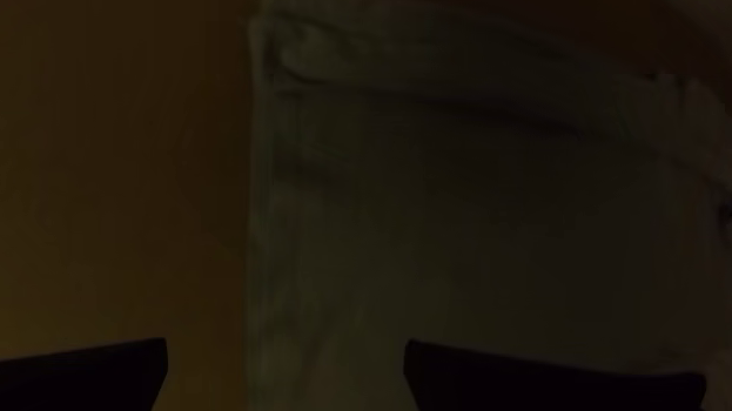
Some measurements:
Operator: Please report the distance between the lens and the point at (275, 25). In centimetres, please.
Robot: 27.8 centimetres.
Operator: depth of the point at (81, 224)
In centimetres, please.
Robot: 20.7 centimetres.
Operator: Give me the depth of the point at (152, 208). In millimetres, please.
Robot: 221 millimetres.
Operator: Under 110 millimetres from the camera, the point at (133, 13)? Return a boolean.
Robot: False
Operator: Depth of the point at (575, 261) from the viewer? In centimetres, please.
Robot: 28.2 centimetres.
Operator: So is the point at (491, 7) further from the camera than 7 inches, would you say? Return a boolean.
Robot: True
